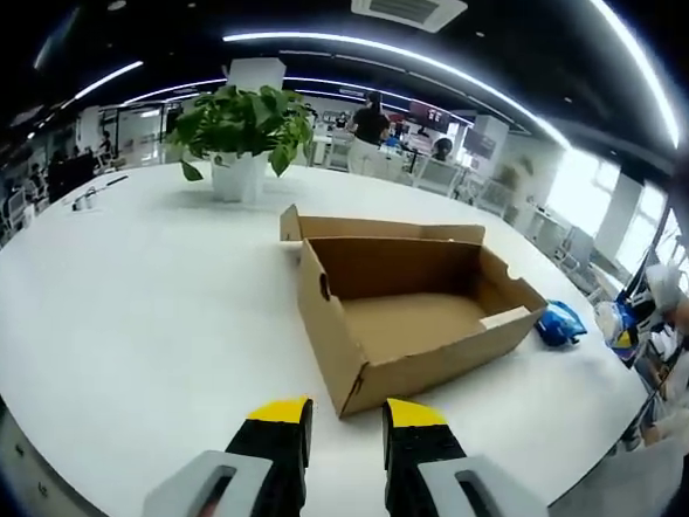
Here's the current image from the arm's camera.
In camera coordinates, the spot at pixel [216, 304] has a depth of 26cm.
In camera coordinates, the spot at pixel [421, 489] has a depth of 4cm.
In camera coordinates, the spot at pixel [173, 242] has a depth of 36cm.
